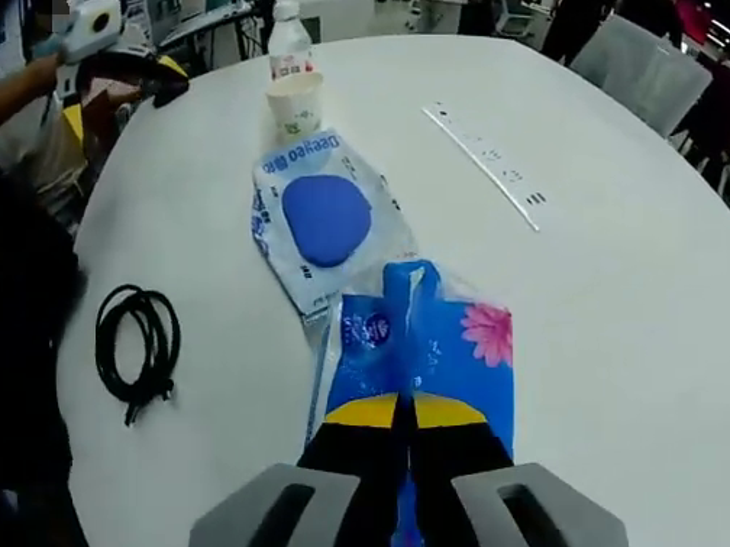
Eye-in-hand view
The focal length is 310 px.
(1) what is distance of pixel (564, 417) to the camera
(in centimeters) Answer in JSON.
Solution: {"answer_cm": 18.0}
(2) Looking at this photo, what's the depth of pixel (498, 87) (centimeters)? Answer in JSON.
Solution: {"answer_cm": 48.0}
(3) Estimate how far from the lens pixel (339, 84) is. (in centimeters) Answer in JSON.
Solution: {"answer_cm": 47.5}
